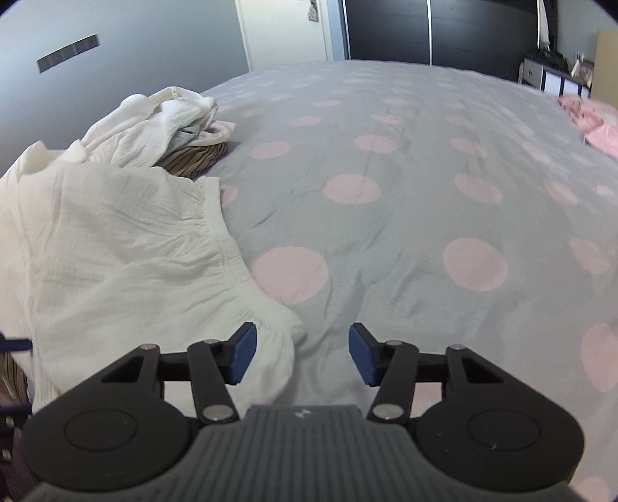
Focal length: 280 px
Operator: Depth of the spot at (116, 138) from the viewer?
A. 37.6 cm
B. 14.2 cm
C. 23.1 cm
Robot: A
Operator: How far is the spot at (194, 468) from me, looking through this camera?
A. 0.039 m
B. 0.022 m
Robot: A
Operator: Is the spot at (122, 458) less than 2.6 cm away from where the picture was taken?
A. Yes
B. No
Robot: B
